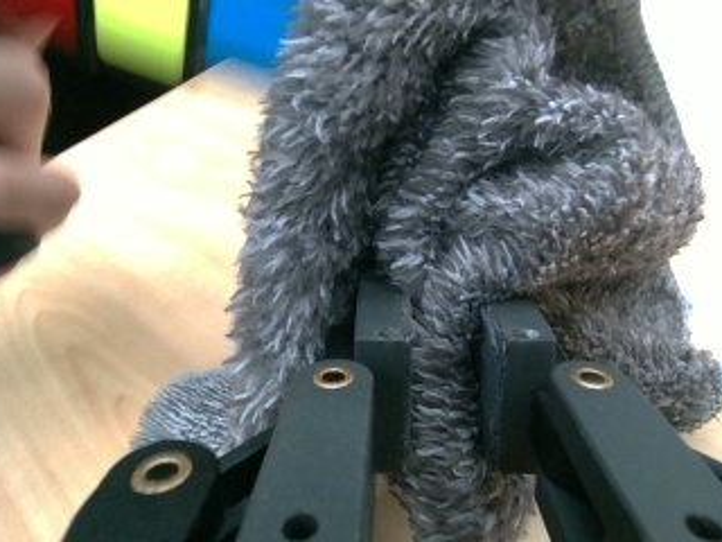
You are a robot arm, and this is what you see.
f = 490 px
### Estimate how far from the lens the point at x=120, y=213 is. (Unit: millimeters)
322 millimeters

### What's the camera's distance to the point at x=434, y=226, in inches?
3.5 inches

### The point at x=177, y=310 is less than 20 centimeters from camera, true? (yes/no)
no

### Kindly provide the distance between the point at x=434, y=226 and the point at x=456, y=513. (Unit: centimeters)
5.2 centimeters

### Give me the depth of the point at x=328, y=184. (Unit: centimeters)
9.0 centimeters

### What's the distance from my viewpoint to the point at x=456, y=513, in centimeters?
8.7 centimeters

